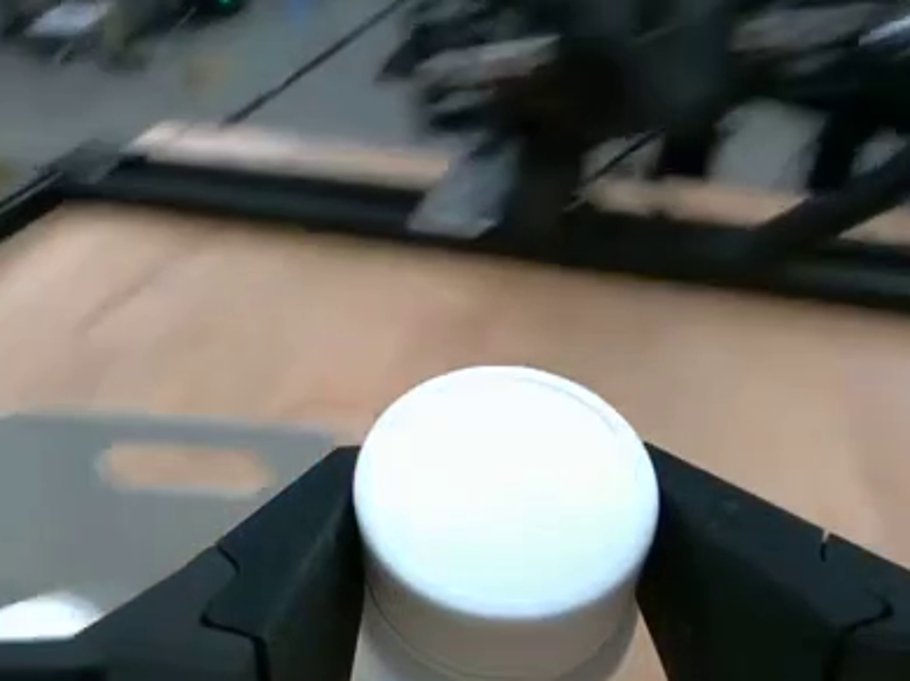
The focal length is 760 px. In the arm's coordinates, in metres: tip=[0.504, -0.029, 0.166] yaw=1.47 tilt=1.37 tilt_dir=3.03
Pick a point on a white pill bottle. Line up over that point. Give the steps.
White pill bottle: pixel (502, 518)
Where the gripper would land: (486, 468)
Gap right in the image ≈ -0.002 m
Gap up in the image ≈ -0.024 m
Image right, in the arm's axes = (cos(yaw), sin(yaw)) = (cos(1.47), sin(1.47)) = (0.101, 0.995)
Image up, in the arm's axes = (-sin(yaw), cos(yaw)) = (-0.995, 0.101)
Move = gap right · image right + gap up · image up = -0.002 · (0.101, 0.995) + (-0.024) · (-0.995, 0.101) = (0.024, -0.004) m
New position = tip + move = (0.504, -0.029) + (0.024, -0.004) = (0.528, -0.033) m
Distance to move = √(0.024² + (-0.004)²) = 0.024 m
Lined up already (within 0.02 m)? 0.024 ≥ 0.02, so no
